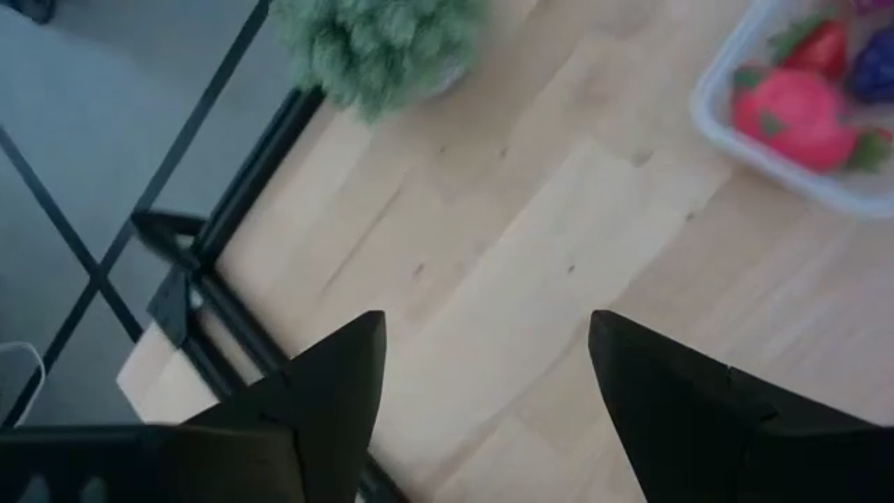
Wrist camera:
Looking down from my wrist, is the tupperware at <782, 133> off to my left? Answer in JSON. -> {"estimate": false}
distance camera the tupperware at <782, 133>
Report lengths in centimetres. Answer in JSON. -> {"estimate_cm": 24.5}
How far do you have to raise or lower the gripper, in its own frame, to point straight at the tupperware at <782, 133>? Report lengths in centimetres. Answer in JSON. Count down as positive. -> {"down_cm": -3.4}
